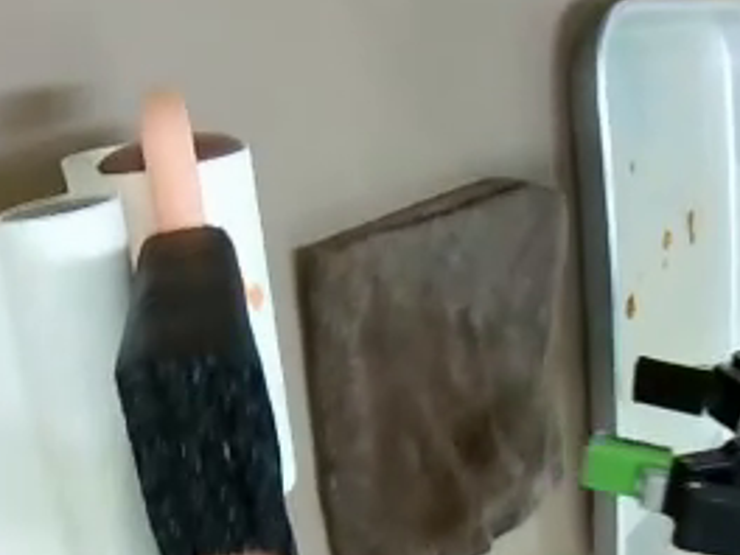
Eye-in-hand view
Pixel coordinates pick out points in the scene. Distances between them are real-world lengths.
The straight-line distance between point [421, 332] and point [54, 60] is 0.199 m.
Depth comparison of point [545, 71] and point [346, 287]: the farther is point [545, 71].
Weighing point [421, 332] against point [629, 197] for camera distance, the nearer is point [421, 332].
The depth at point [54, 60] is 0.285 m.
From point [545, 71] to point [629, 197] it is 0.127 m.
